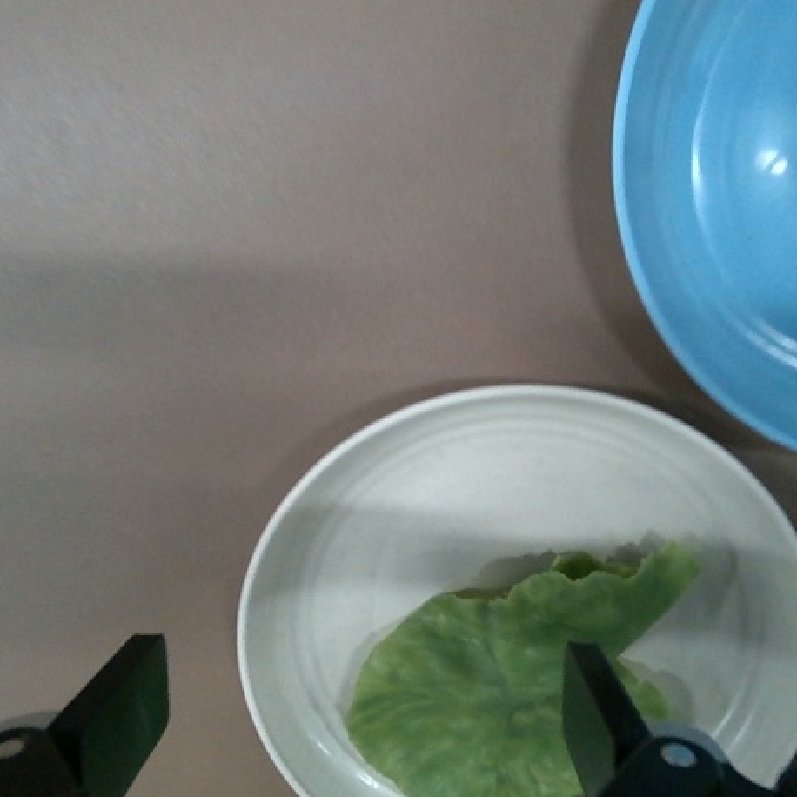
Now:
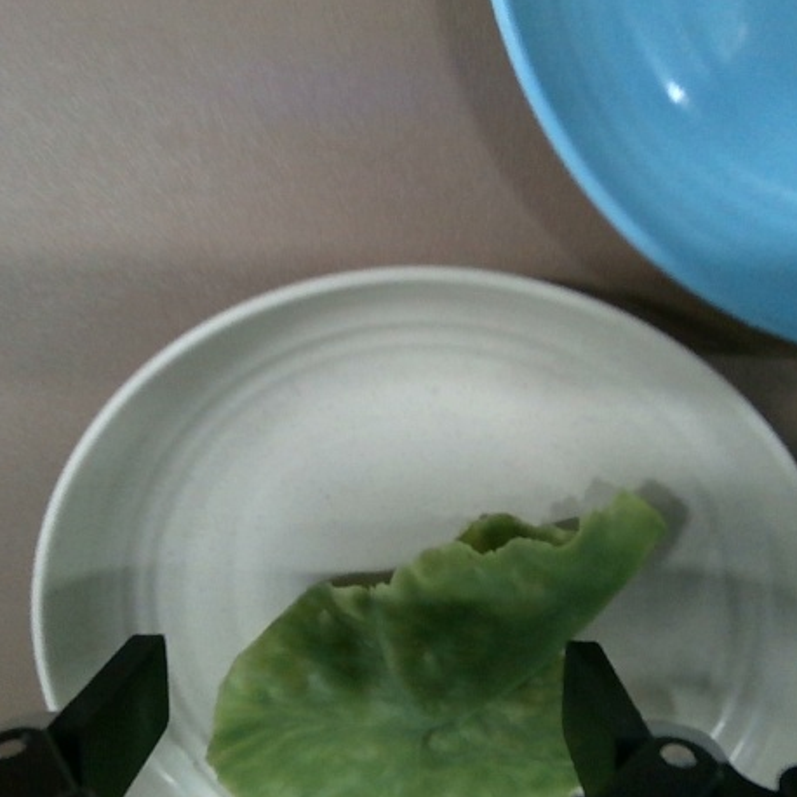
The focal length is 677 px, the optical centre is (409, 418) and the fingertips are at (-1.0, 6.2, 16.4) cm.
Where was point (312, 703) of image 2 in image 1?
[430, 683]
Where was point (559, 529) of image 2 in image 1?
[623, 565]
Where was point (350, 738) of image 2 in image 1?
[450, 712]
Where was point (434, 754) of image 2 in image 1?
[514, 726]
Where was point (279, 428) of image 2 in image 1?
[423, 480]
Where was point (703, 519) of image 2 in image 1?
[727, 564]
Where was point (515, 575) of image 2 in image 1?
[594, 596]
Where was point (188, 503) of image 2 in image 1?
[348, 529]
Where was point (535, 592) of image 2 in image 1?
[606, 610]
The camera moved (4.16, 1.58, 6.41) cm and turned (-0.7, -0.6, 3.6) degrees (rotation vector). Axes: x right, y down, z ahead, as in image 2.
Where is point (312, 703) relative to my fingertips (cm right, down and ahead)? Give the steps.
In image 1: (430, 683)
Lens distortion: small
With the camera's turn undone = (430, 683) rotated by (0.7, 0.6, -3.6) degrees = (453, 672)
Shift in x = 453 - 312 = 141 px
Pixels from centre = 453 - 409 = 44 px
Depth = (focal length · move right - pixels from centre · move ahead) / shift = (677 · 4.16 - 44 · 6.41) / 141 = (2816.32 - 282.04) / 141 = 2534.28 / 141 = 18.0 cm
Right of the camera = (x - centre x) · depth / focal length = (312 - 409) · 18.0 / 677 = -2.6 cm
Down from the camera = (y - centre y) · depth / focal length = (703 - 418) · 18.0 / 677 = 7.6 cm
From the fingertips = (right, down, depth) - fingertips = (-2.6, 7.6, 18.0) - (-1.0, 6.2, 16.4) = (-1.6, 1.4, 1.6) cm
Between the fingers? maybe
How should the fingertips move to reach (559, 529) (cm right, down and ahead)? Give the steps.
In image 1: (623, 565)
Lens distortion: small
With the camera's turn undone = (623, 565) rotated by (0.7, 0.6, -3.6) degrees = (639, 543)
Shift in x = 639 - 559 = 80 px
Pixels from centre = 639 - 409 = 230 px
Depth = (focal length · move right - pixels from centre · move ahead) / shift = (677 · 4.16 - 230 · 6.41) / 80 = (2816.32 - 1474.3) / 80 = 1342.02 / 80 = 16.8 cm
Right of the camera = (x - centre x) · depth / focal length = (559 - 409) · 16.8 / 677 = 3.7 cm
Down from the camera = (y - centre y) · depth / focal length = (529 - 418) · 16.8 / 677 = 2.8 cm
From the fingertips = (right, down, depth) - fingertips = (3.7, 2.8, 16.8) - (-1.0, 6.2, 16.4) = (4.7, -3.4, 0.4) cm
Between the fingers? no
